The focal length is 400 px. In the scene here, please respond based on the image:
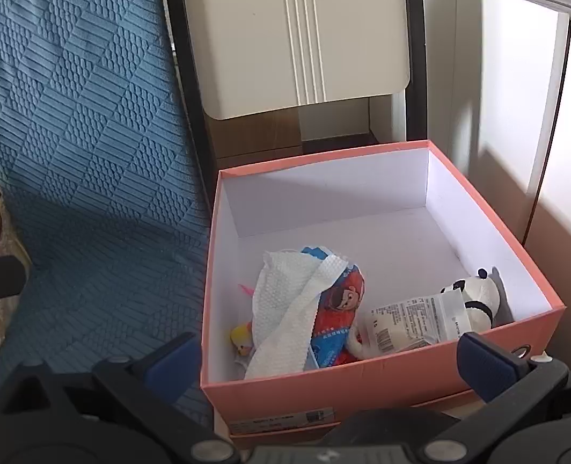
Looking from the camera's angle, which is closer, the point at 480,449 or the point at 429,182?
the point at 480,449

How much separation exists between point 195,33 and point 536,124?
0.46m

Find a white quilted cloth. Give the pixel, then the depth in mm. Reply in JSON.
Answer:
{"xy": [285, 312], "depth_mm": 397}

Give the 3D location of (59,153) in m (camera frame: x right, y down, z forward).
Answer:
(-0.354, -0.121, 0.546)

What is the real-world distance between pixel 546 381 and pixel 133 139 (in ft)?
1.89

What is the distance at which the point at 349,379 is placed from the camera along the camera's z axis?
0.29 metres

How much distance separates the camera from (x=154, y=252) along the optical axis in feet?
2.03

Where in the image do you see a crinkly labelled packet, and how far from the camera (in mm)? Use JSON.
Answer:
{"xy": [409, 325], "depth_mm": 370}

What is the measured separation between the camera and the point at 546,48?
36.0 centimetres

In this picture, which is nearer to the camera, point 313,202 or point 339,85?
point 339,85

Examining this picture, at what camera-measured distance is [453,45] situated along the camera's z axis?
65.9cm

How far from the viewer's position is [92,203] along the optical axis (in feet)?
1.97

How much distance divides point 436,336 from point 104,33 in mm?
553

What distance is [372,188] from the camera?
0.58m

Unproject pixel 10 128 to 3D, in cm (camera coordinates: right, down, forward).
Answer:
(-44.2, -16.3, 51.2)

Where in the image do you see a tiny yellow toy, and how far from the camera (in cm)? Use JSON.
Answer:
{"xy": [240, 338], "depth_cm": 41.8}

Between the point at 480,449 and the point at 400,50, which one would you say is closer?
the point at 480,449

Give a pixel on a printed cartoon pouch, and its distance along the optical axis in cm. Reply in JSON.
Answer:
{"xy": [339, 306], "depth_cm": 41.2}

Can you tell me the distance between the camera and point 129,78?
0.50 m

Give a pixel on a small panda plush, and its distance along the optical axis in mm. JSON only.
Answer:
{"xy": [476, 297], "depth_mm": 379}

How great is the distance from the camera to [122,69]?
0.49m

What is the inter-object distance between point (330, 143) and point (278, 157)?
0.48 m
